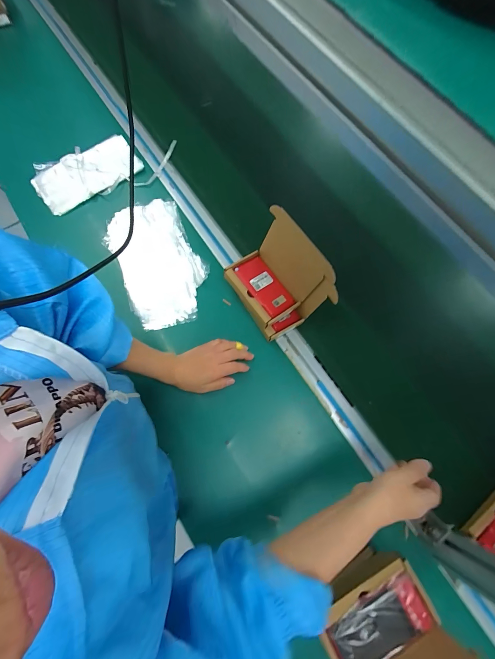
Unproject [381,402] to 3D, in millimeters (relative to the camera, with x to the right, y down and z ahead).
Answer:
(318, 173, 677)

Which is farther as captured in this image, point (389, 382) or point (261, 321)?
point (389, 382)

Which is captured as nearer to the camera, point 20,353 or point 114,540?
point 20,353

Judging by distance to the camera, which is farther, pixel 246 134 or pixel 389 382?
pixel 246 134

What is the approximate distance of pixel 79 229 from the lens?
59.9 cm

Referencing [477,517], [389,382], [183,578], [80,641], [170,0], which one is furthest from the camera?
[170,0]

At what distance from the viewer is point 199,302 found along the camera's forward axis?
0.565 metres

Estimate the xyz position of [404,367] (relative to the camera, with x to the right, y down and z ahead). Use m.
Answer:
(0.383, 0.094, 0.694)

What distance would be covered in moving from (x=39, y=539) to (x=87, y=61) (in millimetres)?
1086

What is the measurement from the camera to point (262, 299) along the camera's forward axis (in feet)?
1.692

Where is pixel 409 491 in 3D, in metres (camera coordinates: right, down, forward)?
(0.189, 0.190, 0.333)

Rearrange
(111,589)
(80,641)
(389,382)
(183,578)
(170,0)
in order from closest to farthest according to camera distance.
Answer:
(80,641) → (111,589) → (183,578) → (389,382) → (170,0)

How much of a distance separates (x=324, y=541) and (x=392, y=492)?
95 millimetres

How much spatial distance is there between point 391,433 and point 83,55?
1246 millimetres

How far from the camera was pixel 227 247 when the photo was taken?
0.638 metres

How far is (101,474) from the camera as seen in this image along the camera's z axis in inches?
8.49

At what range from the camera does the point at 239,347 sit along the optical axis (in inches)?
20.07

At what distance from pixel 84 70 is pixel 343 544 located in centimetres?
121.4

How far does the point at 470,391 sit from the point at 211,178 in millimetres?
1002

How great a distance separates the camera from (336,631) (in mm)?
341

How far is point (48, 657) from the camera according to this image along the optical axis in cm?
13.3

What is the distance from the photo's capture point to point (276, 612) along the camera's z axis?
0.888 ft

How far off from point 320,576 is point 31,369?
0.317m
